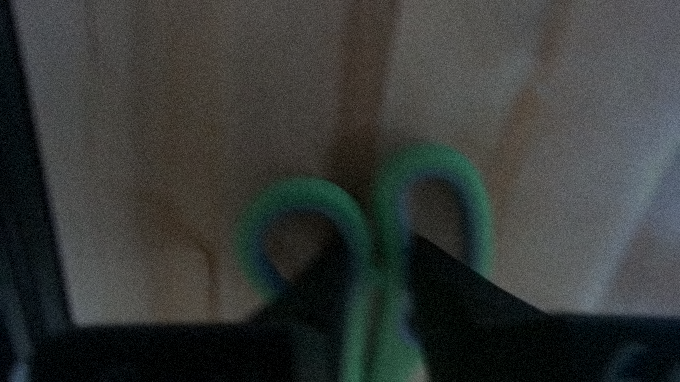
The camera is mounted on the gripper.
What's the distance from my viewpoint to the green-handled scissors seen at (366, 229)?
9.7 cm
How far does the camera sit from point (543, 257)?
11.1 cm
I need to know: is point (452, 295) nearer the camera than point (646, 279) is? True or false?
True
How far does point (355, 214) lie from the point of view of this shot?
9.5 cm
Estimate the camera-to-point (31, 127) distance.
9.3 cm
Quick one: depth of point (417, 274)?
8.8 cm
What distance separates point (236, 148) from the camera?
9.4 cm
